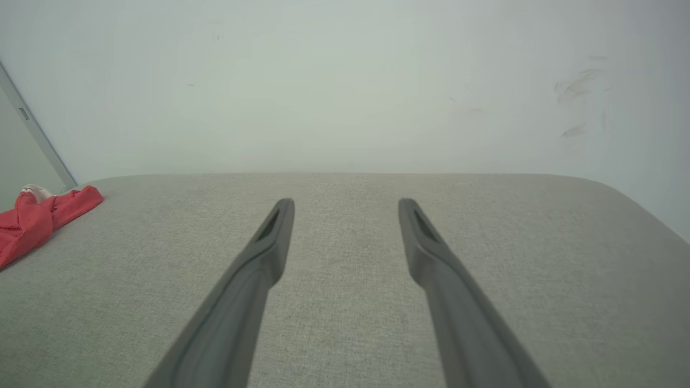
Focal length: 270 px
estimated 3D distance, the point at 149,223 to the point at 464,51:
62.5 cm
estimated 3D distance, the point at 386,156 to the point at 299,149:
21.9 cm
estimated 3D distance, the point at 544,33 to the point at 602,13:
9.7 cm
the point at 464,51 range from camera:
50.1 cm
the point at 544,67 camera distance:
48.8 cm
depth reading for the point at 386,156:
63.9 cm
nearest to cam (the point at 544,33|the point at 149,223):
the point at 149,223
